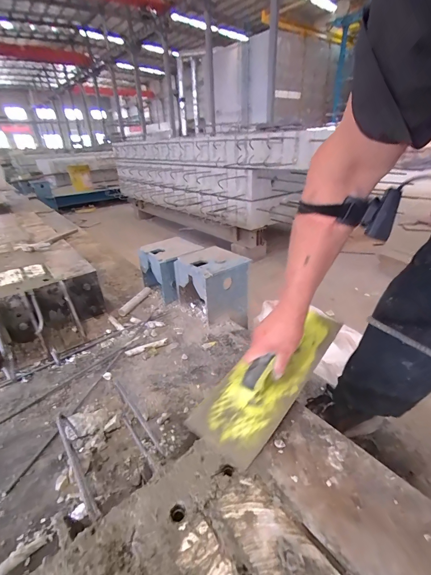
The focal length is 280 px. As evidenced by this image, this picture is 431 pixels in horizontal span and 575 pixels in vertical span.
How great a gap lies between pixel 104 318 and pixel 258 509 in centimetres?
91.6

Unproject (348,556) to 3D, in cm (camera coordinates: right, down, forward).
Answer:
(14.4, 29.1, 30.5)

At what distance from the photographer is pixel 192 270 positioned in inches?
39.32

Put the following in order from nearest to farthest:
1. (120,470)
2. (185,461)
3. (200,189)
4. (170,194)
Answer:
(185,461) → (120,470) → (200,189) → (170,194)

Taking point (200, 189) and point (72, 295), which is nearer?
point (72, 295)

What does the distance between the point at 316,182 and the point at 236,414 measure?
1.186 feet

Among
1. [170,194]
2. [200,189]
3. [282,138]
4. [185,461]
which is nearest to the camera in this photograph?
[185,461]

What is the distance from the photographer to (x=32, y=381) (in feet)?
2.720

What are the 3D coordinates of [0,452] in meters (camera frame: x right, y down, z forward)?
(-0.488, 0.374, 0.641)

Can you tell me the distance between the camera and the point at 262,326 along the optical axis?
0.468 meters

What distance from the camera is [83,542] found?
0.322 m

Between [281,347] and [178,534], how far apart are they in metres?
0.271

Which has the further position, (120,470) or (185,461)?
(120,470)

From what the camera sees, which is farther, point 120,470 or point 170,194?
point 170,194

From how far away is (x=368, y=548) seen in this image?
311 mm

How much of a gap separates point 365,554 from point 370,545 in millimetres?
12

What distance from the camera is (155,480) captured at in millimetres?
378

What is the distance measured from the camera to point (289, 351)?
17.70 inches

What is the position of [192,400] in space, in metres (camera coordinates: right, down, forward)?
(-0.059, 0.295, 0.739)

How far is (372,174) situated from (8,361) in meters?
1.072

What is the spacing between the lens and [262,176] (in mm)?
2022

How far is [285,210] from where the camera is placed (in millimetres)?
2232

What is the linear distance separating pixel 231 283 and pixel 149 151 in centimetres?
210.9
